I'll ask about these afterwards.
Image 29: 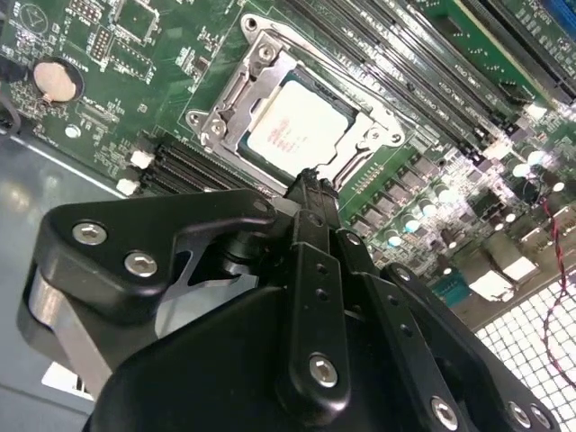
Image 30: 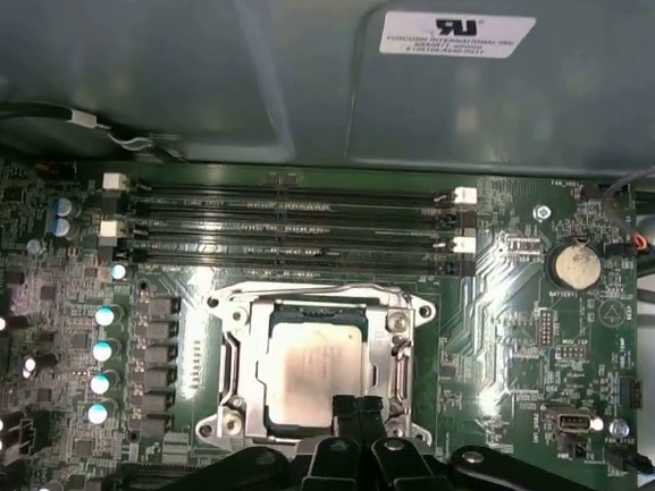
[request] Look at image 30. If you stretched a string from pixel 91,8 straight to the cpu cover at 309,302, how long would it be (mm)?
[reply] 133
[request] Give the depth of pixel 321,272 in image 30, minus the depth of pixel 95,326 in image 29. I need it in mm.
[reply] 136
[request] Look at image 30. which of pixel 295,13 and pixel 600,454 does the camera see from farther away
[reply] pixel 600,454
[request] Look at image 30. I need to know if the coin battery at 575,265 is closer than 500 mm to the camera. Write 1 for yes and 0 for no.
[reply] 1
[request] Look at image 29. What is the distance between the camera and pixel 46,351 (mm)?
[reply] 77
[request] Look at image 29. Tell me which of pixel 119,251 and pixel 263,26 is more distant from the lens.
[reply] pixel 263,26
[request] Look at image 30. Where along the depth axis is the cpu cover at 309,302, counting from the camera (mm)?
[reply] 196
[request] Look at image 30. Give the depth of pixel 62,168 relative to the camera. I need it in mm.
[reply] 204
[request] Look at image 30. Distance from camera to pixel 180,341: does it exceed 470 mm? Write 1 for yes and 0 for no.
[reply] 0
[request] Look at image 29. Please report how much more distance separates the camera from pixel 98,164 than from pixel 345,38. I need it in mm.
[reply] 42
